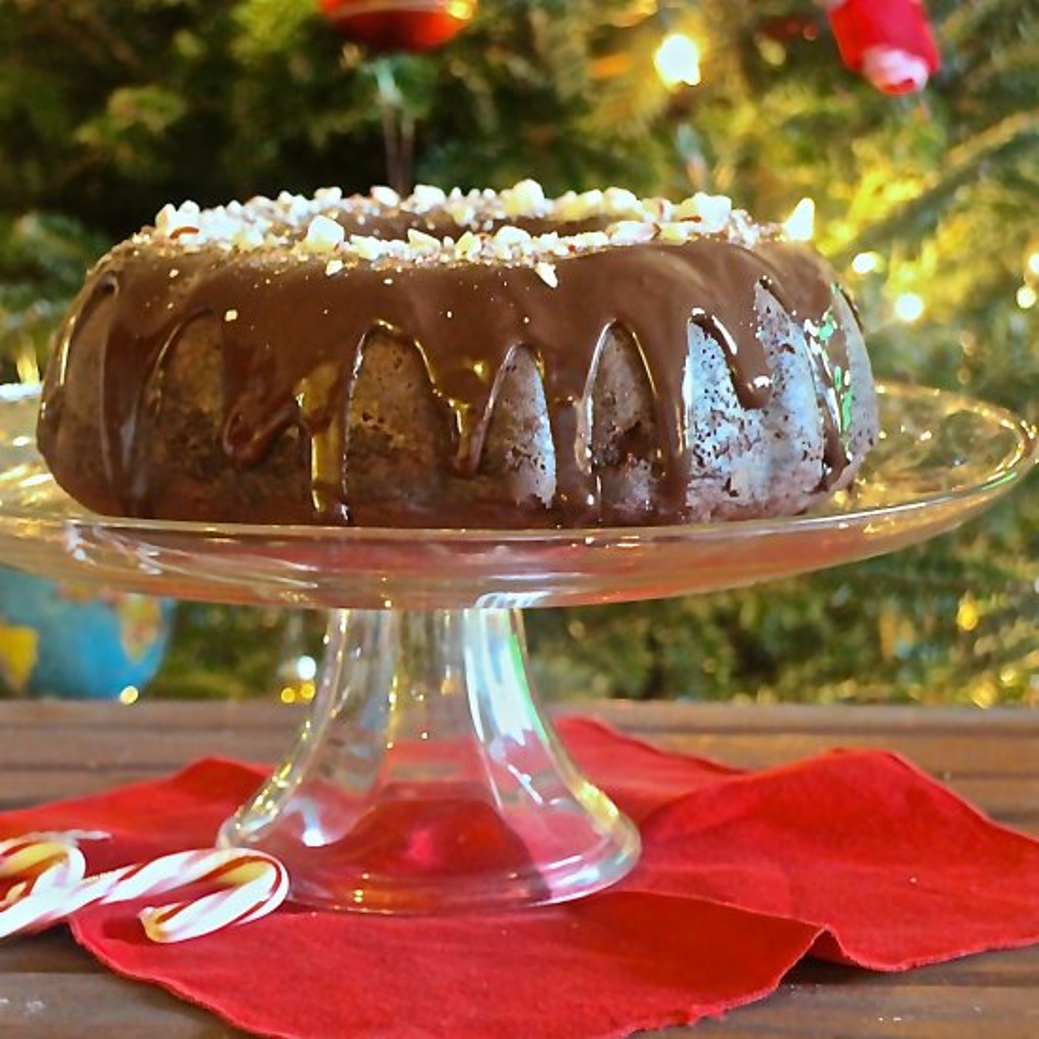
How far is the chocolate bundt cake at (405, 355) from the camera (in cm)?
92.9
